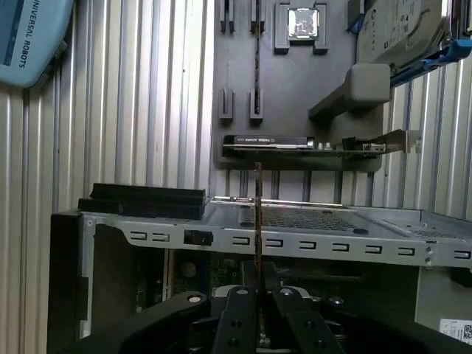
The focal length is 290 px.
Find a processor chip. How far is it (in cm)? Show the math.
Location: (302, 18)
Opposite edges: (288, 24), (318, 24)
Size in pixels = 318 − 288 = 30 px
Real size ≈ 3.4 cm
Distance = focal length × real size / size in pixels = 290 × 3.4 / 30 = 32.9 cm
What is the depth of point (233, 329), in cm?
8.7
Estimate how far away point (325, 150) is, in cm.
27.7
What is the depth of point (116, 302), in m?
0.310
